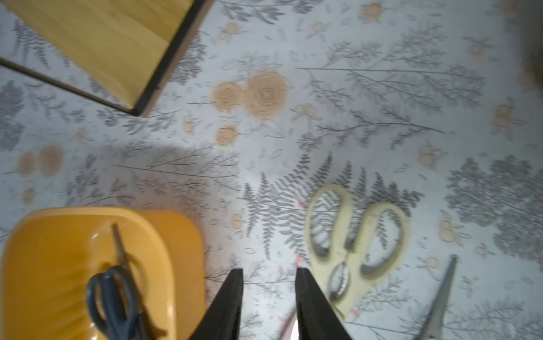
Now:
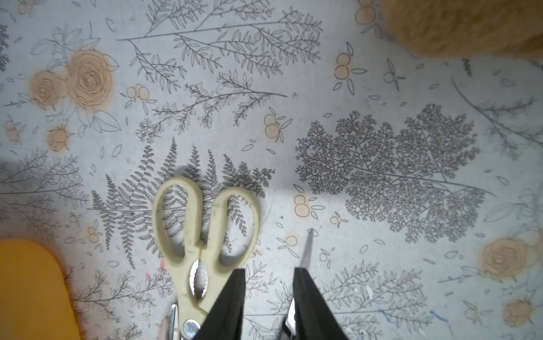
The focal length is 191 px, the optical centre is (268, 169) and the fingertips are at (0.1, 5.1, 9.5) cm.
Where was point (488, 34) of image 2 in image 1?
out of view
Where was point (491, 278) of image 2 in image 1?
out of view
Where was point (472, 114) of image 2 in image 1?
out of view
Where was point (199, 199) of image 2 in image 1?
[351, 207]
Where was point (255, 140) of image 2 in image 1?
[408, 165]
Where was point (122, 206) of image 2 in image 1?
[270, 201]
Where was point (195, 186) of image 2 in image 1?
[349, 195]
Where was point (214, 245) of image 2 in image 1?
[364, 252]
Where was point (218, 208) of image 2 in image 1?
[374, 219]
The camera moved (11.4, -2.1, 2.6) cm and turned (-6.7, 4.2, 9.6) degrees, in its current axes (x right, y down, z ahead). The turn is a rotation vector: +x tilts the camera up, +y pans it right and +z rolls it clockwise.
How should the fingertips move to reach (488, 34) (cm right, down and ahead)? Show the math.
Match in image 1: out of view, so can't triangulate
Estimated depth: about 8.8 cm
Right of the camera: about 10.2 cm
Down from the camera: about -5.8 cm
Offset = (right, down, depth) - fingertips = (10.2, -5.8, 8.8) - (0.1, 5.1, 9.5) = (10.1, -10.9, -0.7) cm
If I closed now, would that point be between the fingertips? no
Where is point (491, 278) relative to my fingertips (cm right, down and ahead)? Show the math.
Match in image 1: out of view, so can't triangulate
Estimated depth: about 13.3 cm
Right of the camera: about 15.6 cm
Down from the camera: about 7.1 cm
Offset = (right, down, depth) - fingertips = (15.6, 7.1, 13.3) - (0.1, 5.1, 9.5) = (15.5, 2.0, 3.8) cm
If I closed now, would that point be between the fingertips? no
